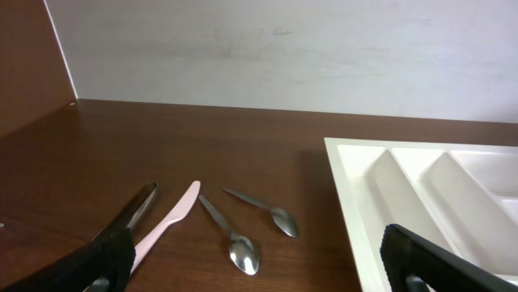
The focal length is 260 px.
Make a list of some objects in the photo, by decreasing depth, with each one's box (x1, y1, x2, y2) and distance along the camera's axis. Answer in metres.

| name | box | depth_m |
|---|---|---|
| pink plastic knife | [131, 181, 201, 273] | 0.344 |
| white cutlery tray | [325, 138, 518, 292] | 0.335 |
| metal spoon | [223, 187, 299, 238] | 0.314 |
| metal spoon | [198, 195, 259, 275] | 0.274 |

